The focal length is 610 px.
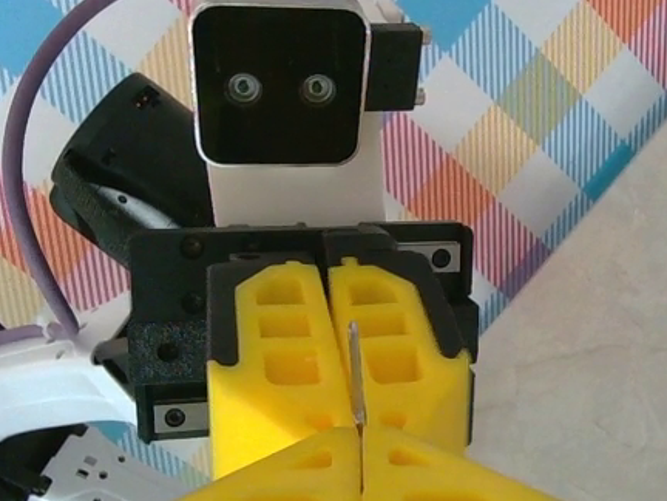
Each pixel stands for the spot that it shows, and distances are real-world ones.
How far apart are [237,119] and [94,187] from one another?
9.9 centimetres

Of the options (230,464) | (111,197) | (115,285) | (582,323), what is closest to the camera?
(230,464)

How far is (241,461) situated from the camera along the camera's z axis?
0.11 metres

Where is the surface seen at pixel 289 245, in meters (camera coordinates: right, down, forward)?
(-0.012, -0.002, 0.165)

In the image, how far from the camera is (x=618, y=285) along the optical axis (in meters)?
0.60

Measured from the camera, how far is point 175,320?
0.17m

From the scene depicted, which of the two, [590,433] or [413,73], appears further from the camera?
[590,433]

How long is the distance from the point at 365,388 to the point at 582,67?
2.536 ft

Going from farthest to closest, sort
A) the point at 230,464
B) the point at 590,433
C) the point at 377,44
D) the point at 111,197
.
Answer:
the point at 590,433
the point at 111,197
the point at 377,44
the point at 230,464

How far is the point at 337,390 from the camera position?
0.11 m

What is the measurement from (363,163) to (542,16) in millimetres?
684

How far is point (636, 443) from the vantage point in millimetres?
474

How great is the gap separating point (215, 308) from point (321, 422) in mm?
38

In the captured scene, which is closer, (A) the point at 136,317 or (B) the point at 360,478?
(B) the point at 360,478

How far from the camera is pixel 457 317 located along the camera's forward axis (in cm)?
17.9

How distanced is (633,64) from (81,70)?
68.7 centimetres

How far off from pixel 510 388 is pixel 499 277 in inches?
8.16

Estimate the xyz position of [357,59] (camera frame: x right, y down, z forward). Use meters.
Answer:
(0.006, -0.048, 0.150)

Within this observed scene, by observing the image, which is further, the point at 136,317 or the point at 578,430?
the point at 578,430

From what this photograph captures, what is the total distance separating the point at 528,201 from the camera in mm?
794

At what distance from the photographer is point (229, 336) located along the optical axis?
12.2 cm

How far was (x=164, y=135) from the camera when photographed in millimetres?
231

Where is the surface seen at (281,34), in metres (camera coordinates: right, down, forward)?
(-0.012, -0.052, 0.145)
